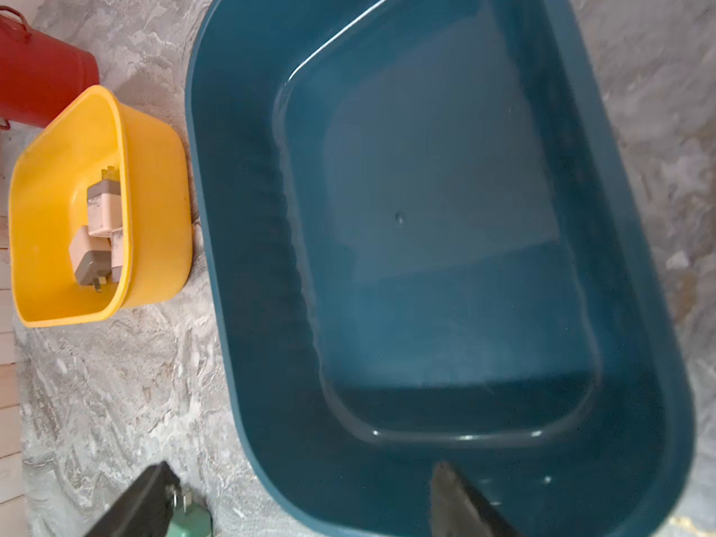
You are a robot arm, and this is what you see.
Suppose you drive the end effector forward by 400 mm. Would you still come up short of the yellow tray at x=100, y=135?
no

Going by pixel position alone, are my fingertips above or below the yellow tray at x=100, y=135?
In the picture, the fingertips are below the yellow tray at x=100, y=135.

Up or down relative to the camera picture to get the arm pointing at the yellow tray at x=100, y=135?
Move up in the image.

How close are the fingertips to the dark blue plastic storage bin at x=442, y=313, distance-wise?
122 mm in a straight line.

